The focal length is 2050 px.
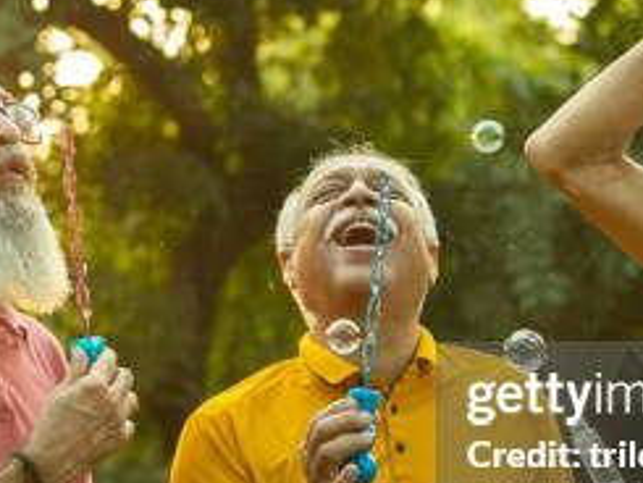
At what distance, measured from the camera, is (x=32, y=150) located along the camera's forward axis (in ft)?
9.52

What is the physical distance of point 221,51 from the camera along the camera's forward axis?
7.99m

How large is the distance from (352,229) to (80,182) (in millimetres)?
4756

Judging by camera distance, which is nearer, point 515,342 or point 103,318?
point 515,342

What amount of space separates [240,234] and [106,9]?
3.71ft

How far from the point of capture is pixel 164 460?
7606 mm

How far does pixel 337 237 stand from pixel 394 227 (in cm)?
9

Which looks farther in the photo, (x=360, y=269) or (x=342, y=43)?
(x=342, y=43)

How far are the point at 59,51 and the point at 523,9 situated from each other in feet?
9.58

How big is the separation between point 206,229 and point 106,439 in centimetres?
534

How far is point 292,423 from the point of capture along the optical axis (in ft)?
9.53

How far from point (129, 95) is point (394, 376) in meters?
5.15

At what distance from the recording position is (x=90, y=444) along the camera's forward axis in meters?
2.43

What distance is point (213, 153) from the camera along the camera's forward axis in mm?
7788

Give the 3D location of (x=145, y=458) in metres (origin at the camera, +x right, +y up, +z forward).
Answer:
(-0.66, -0.81, 7.67)

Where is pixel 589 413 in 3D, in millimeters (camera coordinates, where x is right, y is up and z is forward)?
(617, -396, 4744)

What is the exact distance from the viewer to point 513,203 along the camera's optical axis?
6.71 metres

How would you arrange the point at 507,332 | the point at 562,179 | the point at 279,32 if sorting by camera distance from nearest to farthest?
the point at 562,179, the point at 507,332, the point at 279,32

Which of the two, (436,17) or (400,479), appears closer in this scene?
(400,479)

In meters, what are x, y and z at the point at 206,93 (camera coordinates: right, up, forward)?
(-0.44, 0.57, 7.85)

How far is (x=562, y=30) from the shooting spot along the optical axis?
790 centimetres

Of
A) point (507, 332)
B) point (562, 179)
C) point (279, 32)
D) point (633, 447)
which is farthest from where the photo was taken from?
point (279, 32)

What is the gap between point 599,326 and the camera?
6827mm
